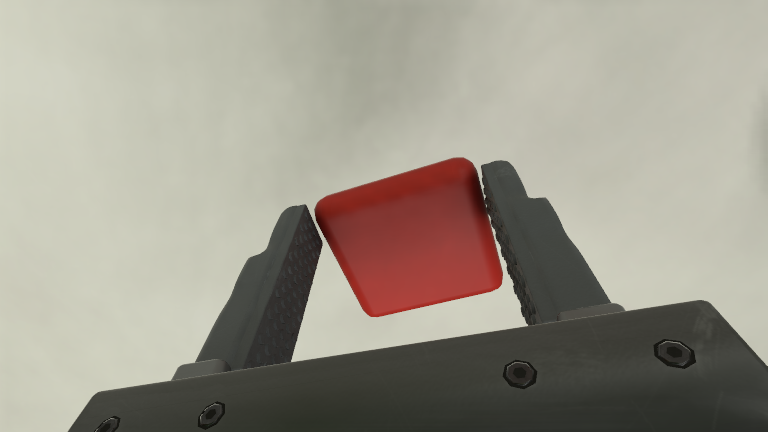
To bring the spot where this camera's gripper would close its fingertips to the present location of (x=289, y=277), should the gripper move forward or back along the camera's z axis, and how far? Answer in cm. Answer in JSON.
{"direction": "back", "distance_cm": 2.8}

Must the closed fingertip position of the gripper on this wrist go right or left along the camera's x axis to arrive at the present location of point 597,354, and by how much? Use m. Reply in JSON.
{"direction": "right", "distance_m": 0.026}

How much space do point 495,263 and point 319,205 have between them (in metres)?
0.075

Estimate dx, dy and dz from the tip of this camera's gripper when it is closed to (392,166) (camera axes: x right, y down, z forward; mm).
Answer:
(1, -31, 129)

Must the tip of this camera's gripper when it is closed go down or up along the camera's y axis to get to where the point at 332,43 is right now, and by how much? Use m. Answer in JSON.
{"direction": "up", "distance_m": 0.100}

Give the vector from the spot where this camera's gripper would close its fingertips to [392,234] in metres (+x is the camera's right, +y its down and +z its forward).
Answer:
(-0.002, 0.011, 0.001)

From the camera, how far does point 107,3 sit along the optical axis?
0.763ft

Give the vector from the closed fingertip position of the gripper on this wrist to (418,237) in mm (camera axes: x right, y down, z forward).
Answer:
(9, 12, 1)

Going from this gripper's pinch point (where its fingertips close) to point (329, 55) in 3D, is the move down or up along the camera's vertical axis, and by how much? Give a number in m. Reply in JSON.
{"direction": "up", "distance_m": 0.094}

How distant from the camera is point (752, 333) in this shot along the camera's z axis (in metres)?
0.364

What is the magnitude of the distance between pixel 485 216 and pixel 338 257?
6.0 centimetres

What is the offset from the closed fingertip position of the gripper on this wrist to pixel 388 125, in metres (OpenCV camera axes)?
(-0.002, -0.057, 0.113)

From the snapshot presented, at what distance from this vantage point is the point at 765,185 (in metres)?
0.284

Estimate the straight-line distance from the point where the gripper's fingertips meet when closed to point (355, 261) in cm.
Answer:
2.9

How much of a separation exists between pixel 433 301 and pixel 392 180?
0.059m

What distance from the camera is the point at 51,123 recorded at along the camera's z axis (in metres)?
0.273

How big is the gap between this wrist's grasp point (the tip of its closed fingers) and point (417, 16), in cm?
13.6

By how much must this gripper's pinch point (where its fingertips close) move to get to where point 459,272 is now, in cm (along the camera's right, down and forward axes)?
(2.6, 2.7, 1.0)

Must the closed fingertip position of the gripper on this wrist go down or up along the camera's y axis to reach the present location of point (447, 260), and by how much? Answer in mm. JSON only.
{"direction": "down", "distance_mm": 22}

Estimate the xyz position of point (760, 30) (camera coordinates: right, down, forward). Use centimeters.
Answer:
(21.6, -10.6, 23.1)
